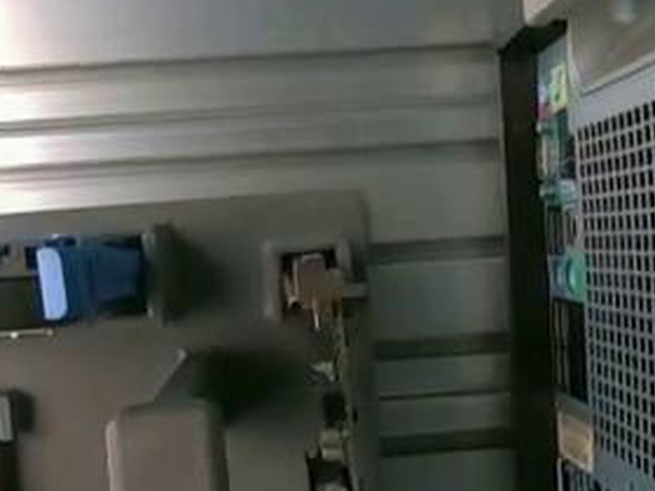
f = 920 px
Question: Which one is less deep in the scene, the gpu @ (335,412) or pixel (12,10)? Reply in plain English.
Answer: Depth-wise, of the gpu @ (335,412) and pixel (12,10), the nearer is the gpu @ (335,412).

Question: What depth does the camera see pixel (632,370) at, in centimetres? Reply in plain English.
Answer: Pixel (632,370) is at a depth of 28.7 centimeters.

Question: Please tell me the depth of pixel (649,148) as seen from the camera. Use centimetres. Reply in plain English.
Answer: By my estimate, pixel (649,148) is 26.8 centimeters from the camera.

Question: Given 52 centimeters, is pixel (518,489) nearer the camera than that?
Answer: Yes

Question: what is distance of pixel (66,485) to the camera
Use centimetres. Reply in plain English.
Answer: From where the picture was taken, pixel (66,485) is about 36.5 centimeters away.

Question: How far is pixel (66,485) located from pixel (632,370), in centimetres? Reply in plain English.
Answer: Going straight from pixel (66,485) to pixel (632,370) covers 22.2 centimeters.

